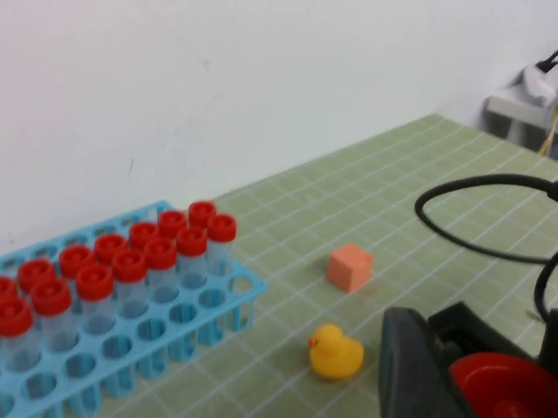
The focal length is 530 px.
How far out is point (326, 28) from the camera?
2.508 ft

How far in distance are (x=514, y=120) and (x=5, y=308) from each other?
1.25 meters

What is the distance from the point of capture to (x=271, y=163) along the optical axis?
818 mm

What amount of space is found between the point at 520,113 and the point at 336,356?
100.9 cm

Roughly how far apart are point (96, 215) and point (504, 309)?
48.4cm

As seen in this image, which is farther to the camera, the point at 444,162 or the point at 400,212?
the point at 444,162

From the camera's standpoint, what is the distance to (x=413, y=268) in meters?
0.66

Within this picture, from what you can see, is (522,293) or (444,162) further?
(444,162)

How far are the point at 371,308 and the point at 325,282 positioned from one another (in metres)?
0.06

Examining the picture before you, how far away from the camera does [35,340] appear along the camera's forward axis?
16.79 inches

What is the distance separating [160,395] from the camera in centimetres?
47.3

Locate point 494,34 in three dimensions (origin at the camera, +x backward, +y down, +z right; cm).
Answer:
(-114.9, -38.8, 46.0)

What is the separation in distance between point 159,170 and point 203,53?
15.3cm

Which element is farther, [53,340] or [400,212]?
[400,212]

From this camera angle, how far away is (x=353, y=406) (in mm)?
475

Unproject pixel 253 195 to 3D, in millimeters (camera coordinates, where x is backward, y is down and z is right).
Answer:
(-786, -28, -41)

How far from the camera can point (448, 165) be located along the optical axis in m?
0.92

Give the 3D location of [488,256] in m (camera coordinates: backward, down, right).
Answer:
(-0.690, 0.055, 0.269)

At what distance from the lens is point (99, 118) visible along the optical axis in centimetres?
57.6

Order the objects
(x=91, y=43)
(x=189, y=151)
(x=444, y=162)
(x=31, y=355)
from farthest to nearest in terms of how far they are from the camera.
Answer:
(x=444, y=162) → (x=189, y=151) → (x=91, y=43) → (x=31, y=355)

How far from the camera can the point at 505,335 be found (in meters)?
0.57

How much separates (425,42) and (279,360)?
699 mm

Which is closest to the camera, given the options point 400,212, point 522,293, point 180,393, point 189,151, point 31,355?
point 31,355
